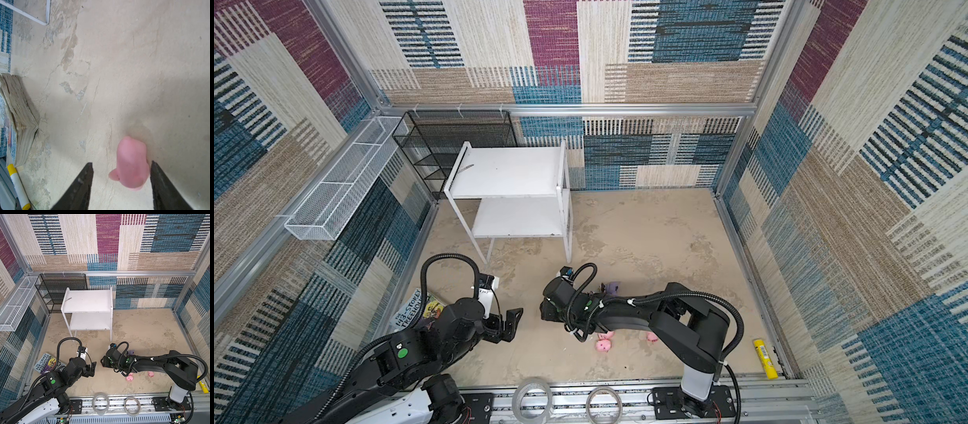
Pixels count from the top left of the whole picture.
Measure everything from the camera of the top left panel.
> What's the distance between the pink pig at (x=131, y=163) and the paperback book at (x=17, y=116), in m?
Roughly 0.269 meters.
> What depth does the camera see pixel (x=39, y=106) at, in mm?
Pixel (x=39, y=106) sits about 282 millimeters away.
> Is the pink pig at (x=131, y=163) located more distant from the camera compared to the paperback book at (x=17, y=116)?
nope
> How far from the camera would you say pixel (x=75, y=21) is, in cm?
About 20.0 centimeters.
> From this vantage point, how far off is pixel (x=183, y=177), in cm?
Estimated at 9.5 centimeters.
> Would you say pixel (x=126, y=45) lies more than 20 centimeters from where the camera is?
nope
